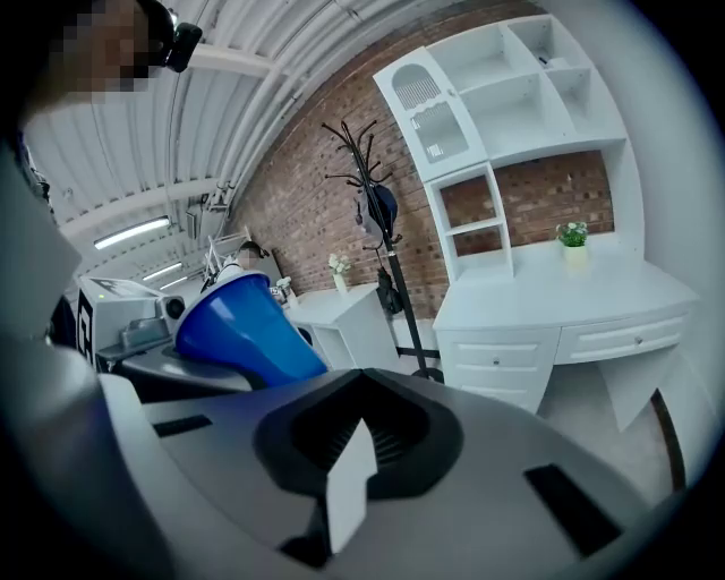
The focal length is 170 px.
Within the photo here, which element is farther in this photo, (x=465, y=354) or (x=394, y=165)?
(x=394, y=165)

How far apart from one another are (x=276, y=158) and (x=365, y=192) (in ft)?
5.16

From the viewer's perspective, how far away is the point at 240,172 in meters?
1.69

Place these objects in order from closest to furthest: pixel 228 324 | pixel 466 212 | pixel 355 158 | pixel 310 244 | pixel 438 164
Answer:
1. pixel 228 324
2. pixel 438 164
3. pixel 355 158
4. pixel 466 212
5. pixel 310 244

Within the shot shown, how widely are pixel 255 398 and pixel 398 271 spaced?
89.8 cm

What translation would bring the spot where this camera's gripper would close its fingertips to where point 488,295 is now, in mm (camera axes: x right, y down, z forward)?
(505, -9, 477)

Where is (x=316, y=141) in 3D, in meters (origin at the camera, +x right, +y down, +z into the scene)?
(-0.405, -1.264, 1.222)

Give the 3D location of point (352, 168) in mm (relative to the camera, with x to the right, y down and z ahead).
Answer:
(-74, -889, 1164)

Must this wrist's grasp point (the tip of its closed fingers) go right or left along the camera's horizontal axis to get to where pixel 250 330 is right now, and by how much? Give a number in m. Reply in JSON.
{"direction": "left", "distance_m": 0.050}

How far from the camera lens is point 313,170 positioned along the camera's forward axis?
1.37 metres

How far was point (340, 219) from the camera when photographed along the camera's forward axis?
1418 mm

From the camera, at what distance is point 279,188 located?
5.615 ft

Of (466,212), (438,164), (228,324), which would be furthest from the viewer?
(466,212)

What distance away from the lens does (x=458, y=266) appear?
0.89m

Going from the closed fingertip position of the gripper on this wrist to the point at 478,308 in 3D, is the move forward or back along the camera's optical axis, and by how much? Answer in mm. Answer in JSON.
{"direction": "forward", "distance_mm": 434}

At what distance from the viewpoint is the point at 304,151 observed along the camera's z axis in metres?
1.34

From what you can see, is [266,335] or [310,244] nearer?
[266,335]

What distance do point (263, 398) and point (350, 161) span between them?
1.48 metres

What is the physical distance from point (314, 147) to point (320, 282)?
137.0 cm

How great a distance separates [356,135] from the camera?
1035 mm

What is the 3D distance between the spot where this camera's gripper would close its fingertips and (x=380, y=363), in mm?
1335

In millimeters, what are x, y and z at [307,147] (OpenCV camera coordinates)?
(-510, -1268, 1301)

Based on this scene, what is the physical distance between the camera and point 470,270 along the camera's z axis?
0.85 meters

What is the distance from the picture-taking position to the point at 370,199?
0.81 meters

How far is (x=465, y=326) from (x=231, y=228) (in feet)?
13.76

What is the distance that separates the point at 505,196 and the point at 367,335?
4.094 ft

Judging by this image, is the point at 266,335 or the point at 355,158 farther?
the point at 355,158
